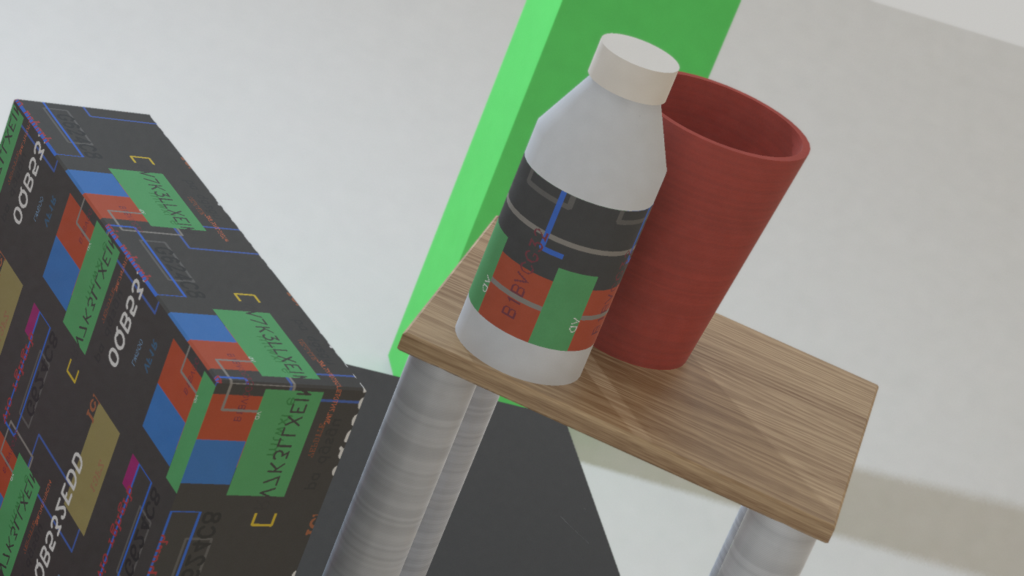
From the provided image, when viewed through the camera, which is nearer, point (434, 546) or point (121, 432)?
point (121, 432)

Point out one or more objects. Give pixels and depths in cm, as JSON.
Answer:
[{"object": "bottle", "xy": [572, 218], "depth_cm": 98.4}]

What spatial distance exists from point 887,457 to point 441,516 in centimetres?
284.4

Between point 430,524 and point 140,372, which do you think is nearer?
point 140,372

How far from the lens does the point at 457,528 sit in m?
1.469

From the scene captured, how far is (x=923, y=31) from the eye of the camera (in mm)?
6043

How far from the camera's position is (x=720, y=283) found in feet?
3.436

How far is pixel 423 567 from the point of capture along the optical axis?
118.0 centimetres

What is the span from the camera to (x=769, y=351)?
1.117 meters

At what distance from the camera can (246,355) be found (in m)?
0.905

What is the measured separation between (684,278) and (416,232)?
9.943ft

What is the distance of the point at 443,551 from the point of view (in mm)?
1441

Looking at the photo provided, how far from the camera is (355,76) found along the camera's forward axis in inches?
178.82

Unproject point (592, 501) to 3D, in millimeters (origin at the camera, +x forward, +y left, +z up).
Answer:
(1552, -45, -120)

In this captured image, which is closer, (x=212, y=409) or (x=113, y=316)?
(x=212, y=409)

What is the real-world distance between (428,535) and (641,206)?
0.785 feet

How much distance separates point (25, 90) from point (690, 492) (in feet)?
3.795

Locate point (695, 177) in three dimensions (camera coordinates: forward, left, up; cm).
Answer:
(101.6, -6.8, 4.1)
